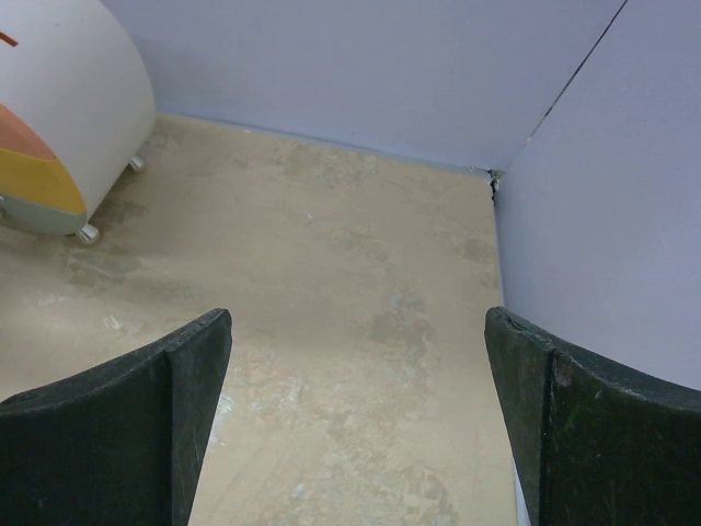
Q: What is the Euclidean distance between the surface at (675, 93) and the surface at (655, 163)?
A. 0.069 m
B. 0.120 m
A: A
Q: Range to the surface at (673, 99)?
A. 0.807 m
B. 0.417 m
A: B
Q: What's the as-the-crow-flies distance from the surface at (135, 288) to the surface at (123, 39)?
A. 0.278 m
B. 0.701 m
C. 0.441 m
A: A
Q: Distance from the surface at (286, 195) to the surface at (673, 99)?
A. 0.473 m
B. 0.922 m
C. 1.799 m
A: A
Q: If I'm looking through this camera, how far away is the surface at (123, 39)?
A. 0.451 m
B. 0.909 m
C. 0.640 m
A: A
